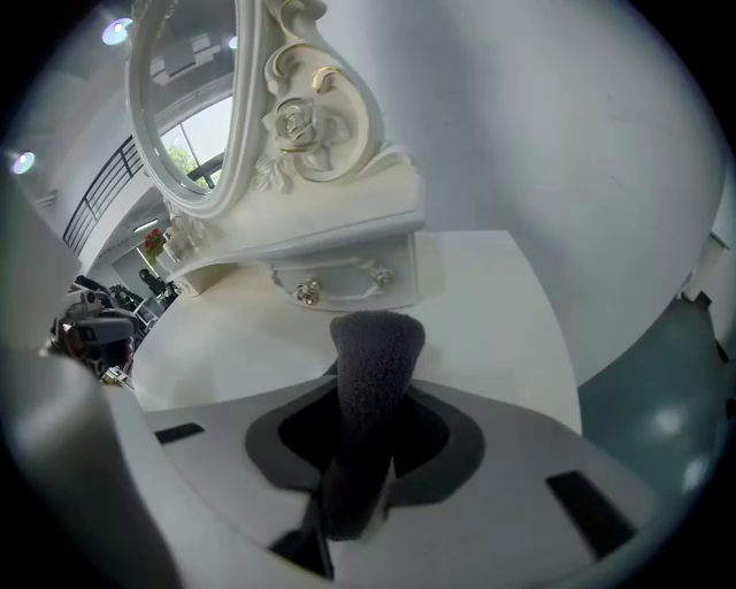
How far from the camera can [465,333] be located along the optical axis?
12.4cm

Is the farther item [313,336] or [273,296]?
[273,296]

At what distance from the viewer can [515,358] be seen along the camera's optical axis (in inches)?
3.77

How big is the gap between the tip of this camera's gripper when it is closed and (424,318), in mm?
77

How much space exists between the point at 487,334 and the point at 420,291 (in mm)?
73

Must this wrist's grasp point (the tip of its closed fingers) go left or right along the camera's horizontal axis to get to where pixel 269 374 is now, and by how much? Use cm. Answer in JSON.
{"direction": "left", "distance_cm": 8.6}

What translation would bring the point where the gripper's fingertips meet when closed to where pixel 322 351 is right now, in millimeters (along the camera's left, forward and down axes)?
(32, 44, 3)

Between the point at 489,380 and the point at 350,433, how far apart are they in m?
0.094

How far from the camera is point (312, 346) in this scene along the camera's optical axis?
15.7 cm

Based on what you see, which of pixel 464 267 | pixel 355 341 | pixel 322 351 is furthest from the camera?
pixel 464 267

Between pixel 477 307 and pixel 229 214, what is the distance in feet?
1.451

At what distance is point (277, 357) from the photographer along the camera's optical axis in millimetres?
159

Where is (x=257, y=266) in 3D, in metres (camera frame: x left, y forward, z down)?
(0.248, 0.357, -0.054)

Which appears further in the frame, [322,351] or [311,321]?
[311,321]

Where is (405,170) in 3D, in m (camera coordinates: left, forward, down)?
(-0.044, 0.166, -0.131)

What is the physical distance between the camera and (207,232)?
34.8cm

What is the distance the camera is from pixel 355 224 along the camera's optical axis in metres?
0.103

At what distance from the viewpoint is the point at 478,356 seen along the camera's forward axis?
0.353ft

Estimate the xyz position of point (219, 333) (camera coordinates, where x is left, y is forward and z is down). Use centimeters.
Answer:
(22.9, 21.9, 6.7)

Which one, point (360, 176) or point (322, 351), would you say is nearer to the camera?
point (322, 351)

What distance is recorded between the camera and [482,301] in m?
0.138

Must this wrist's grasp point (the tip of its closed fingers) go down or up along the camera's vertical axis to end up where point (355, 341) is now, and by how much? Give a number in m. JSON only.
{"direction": "up", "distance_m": 0.030}

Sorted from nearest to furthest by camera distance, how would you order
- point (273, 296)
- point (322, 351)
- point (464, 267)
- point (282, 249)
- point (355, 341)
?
point (355, 341), point (282, 249), point (322, 351), point (464, 267), point (273, 296)

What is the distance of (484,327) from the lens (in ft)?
0.399

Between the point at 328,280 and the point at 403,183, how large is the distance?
12.6 centimetres

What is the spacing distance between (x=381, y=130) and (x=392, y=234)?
15.1 cm

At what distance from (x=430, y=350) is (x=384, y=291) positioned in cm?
6.0
